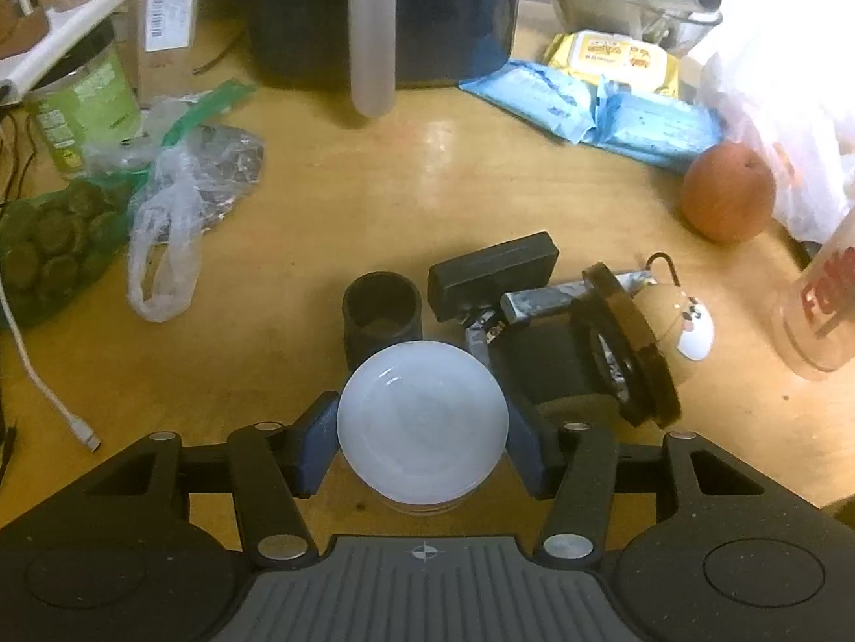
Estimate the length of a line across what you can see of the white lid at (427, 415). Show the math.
Physical span: about 4.8 cm
Edge pixels: (371, 487), (474, 358)
Span in the image = sqrt((474 - 371)^2 + (487 - 358)^2) = 165 px
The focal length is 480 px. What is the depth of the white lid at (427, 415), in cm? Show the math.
Depth = focal length * physical span / span in the image = 480 * 4.8 / 165 = 14.0 cm
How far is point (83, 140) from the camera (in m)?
0.308
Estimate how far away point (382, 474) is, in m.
0.126
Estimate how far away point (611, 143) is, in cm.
36.9
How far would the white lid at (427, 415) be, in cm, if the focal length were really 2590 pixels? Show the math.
Depth = focal length * physical span / span in the image = 2590 * 4.8 / 165 = 75.3 cm
